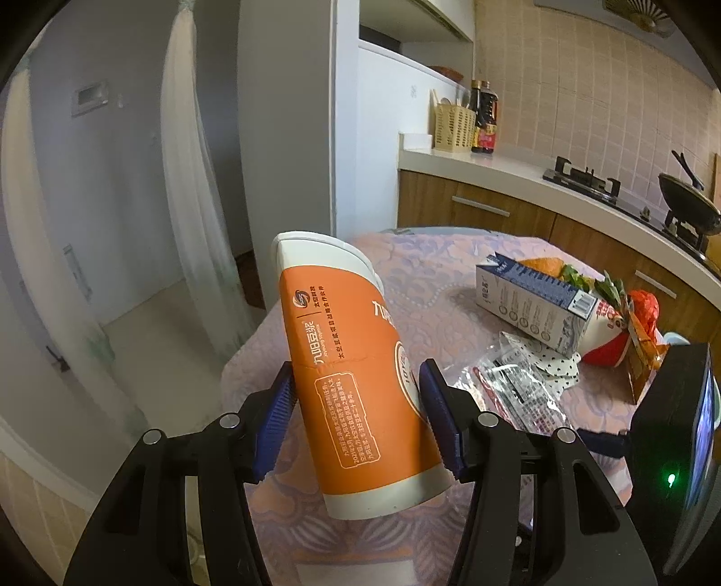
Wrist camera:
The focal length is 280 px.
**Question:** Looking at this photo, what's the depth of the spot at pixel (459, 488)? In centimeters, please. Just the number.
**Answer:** 14.5

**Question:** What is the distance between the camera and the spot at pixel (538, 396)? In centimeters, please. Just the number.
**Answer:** 19.0

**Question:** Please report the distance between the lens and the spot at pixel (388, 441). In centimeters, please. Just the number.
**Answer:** 8.1

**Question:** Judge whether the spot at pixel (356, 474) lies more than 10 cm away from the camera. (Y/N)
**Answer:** N

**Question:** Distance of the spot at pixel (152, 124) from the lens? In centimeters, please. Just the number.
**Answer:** 88.0

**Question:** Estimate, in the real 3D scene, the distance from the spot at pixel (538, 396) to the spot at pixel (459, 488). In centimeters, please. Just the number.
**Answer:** 10.6

